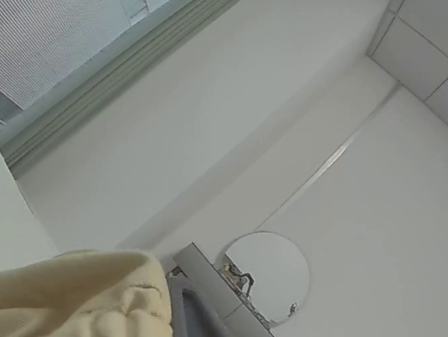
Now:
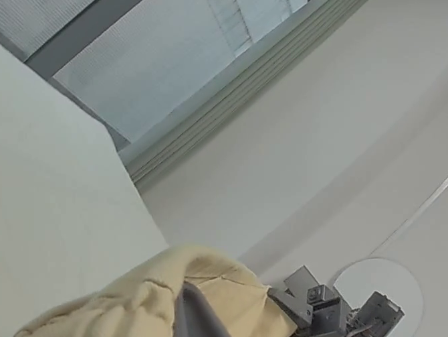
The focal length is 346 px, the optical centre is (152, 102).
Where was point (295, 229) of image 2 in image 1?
[183, 206]
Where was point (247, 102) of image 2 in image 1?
[135, 76]
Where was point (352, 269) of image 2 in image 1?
[240, 243]
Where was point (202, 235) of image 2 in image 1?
[89, 215]
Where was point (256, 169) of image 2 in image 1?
[143, 146]
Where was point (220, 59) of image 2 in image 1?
[108, 30]
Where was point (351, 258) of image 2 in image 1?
[238, 233]
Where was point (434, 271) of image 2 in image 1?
[319, 244]
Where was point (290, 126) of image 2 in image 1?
[179, 103]
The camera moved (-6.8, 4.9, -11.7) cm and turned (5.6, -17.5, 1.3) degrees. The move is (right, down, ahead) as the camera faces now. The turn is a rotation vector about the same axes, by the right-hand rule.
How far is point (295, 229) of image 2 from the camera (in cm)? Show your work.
Match in image 1: (183, 206)
Lens distortion: too large to triangulate
Depth ~ 207.8 cm
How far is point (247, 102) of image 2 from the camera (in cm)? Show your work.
Match in image 1: (135, 76)
Lens distortion: small
Without the rotation = (135, 76) rotated by (-5.6, 17.5, -1.3) degrees = (242, 109)
Parallax in y = 109 - 102 = 7 px, too small to triangulate
Depth ~ 226.7 cm
